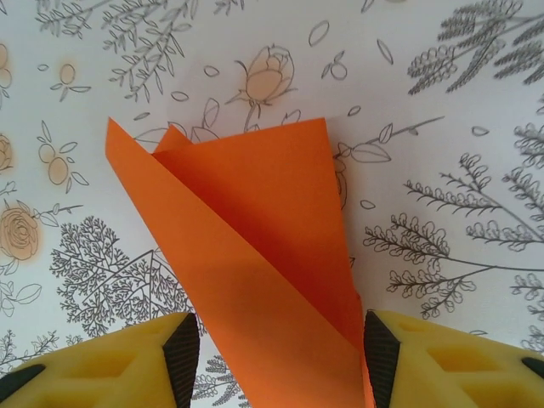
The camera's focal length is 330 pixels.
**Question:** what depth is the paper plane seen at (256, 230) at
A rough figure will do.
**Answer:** 11 centimetres

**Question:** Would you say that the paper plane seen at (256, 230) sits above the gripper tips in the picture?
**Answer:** yes

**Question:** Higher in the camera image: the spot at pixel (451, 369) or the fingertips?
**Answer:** the fingertips

